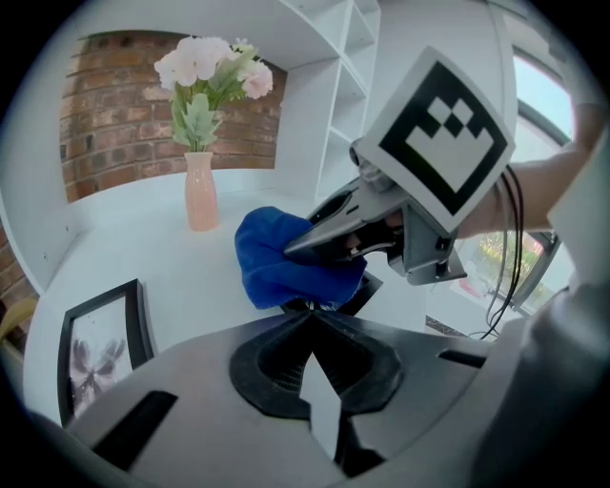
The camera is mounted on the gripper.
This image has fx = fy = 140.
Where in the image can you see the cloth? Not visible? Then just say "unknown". (285, 256)
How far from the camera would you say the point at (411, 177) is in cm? Depth: 6.1 centimeters.
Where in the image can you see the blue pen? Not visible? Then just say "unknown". unknown
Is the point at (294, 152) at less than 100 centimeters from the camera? yes
